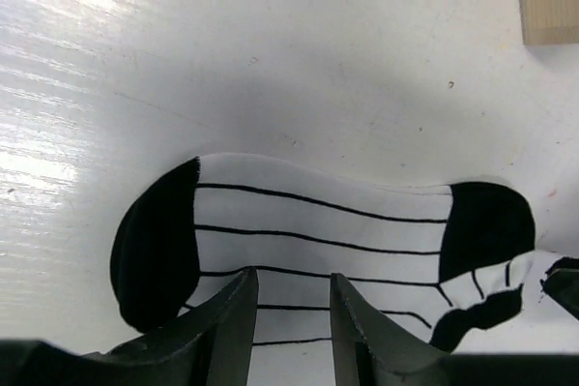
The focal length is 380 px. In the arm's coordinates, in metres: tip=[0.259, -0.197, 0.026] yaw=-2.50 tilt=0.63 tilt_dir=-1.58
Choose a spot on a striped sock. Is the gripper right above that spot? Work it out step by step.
Striped sock: pixel (318, 242)
Where the gripper would land: (277, 260)
Error right in the image ≈ 0.019 m
Error up in the image ≈ 0.006 m
Image right, in the arm's axes = (cos(yaw), sin(yaw)) = (cos(-2.50), sin(-2.50)) = (-0.801, -0.598)
Image up, in the arm's axes = (-sin(yaw), cos(yaw)) = (0.598, -0.801)
Move = error right · image right + error up · image up = 0.019 · (-0.801, -0.598) + 0.006 · (0.598, -0.801) = (-0.012, -0.016) m
New position = tip + move = (0.259, -0.197) + (-0.012, -0.016) = (0.247, -0.213) m
Distance to move = √((-0.012)² + (-0.016)²) = 0.02000 m
Lined up (within 0.02 m)? 0.02000 ≥ 0.02, so no
